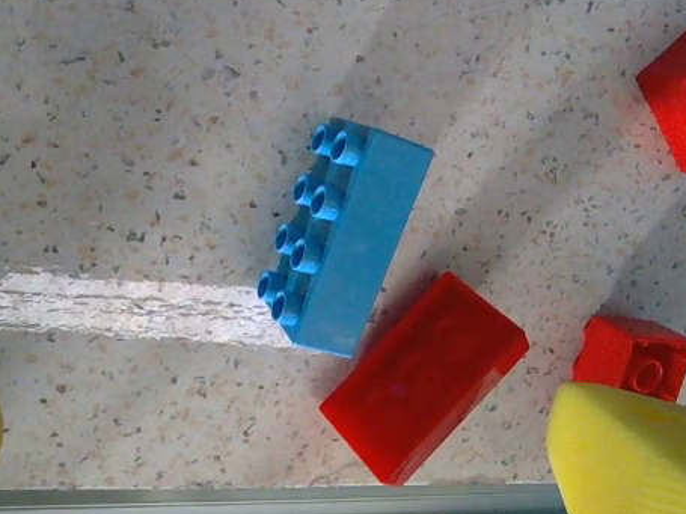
Moving your eyes upward from the bottom of the picture, which do you hit first: the red lego @ (450, 350) or the blue brick @ (356, 196)?
[A] the red lego
[B] the blue brick
[A] the red lego
Which of left or right would make the claim 'the red lego @ (450, 350) isn't on the gripper's ___' a lie, judging by the camera view?
[A] right
[B] left
[A] right
